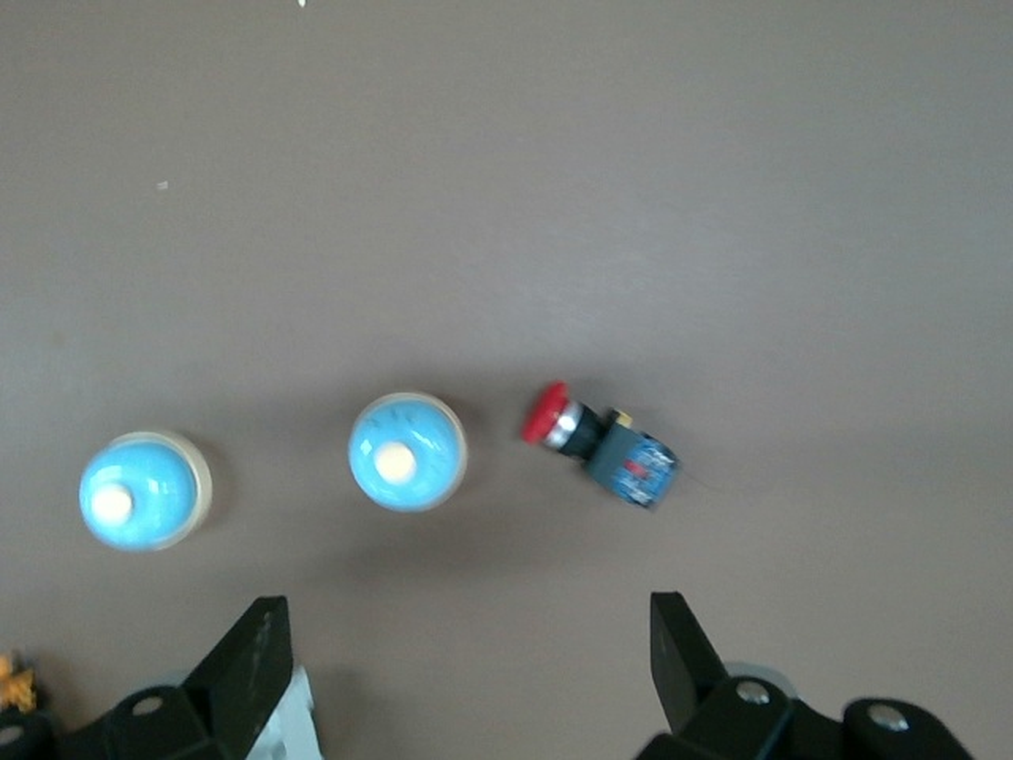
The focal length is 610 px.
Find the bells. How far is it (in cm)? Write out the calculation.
Location: (141, 493)
Edges: (144, 433), (144, 550)
Size in the image = 550 - 433 = 117 px
Actual size ≈ 6.3 cm
Depth = focal length · actual size / size in the image = 610 · 6.3 / 117 = 32.8 cm
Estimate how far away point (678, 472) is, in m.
0.340
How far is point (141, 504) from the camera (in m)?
0.312
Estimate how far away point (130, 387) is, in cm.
34.5
